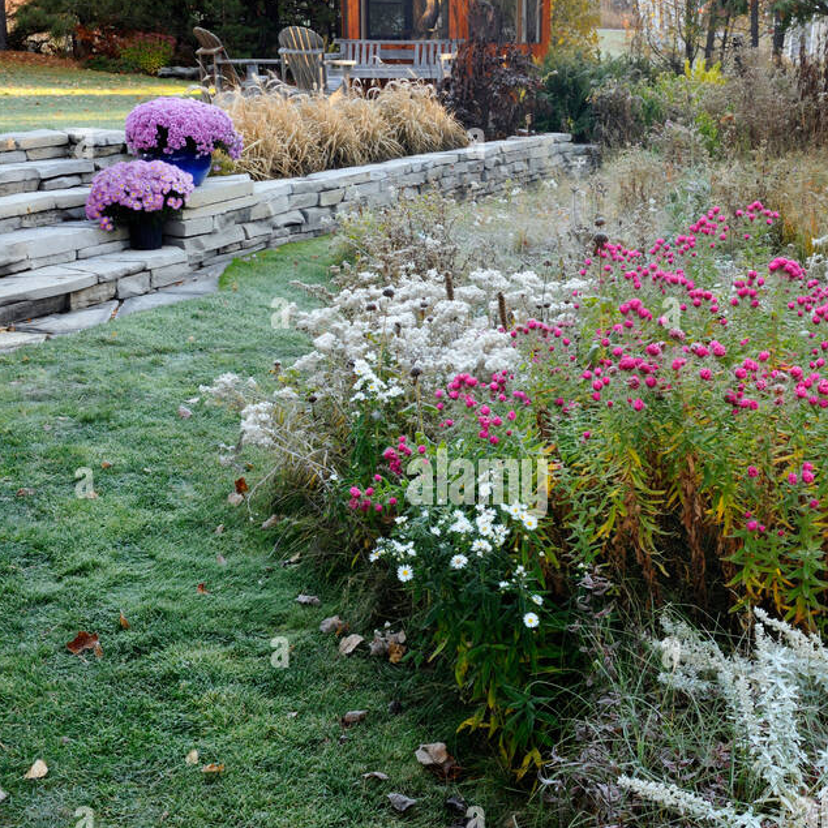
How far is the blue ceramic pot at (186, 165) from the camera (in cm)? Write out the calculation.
Edge pixels: (159, 157), (212, 157)
True size: about 38.1 cm
Apparent size = 212 - 159 = 53 px
Focal length: about 1060 px
Distance from the camera = focal length * true size / apparent size = 1060 * 38.1 / 53 = 762.0 cm
